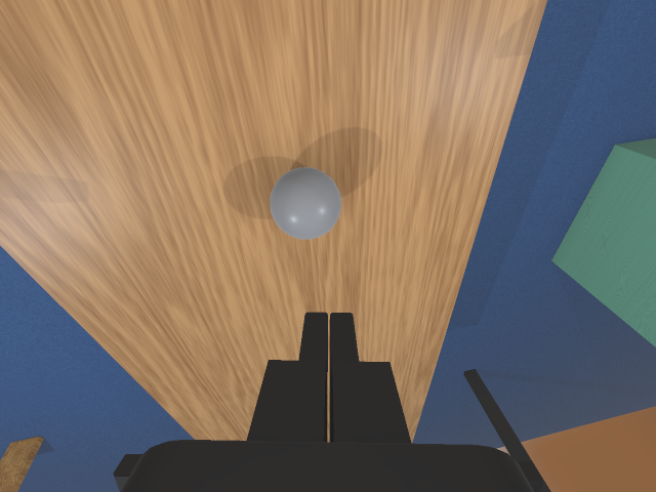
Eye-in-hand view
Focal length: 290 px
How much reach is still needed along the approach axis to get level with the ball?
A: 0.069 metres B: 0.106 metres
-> B
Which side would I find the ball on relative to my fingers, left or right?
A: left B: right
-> A
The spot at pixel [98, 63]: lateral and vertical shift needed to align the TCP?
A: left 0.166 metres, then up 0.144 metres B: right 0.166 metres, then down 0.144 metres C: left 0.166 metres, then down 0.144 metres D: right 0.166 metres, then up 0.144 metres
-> A
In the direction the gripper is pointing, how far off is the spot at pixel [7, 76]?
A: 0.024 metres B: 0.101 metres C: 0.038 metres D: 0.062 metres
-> B
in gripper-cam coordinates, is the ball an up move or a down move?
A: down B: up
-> B
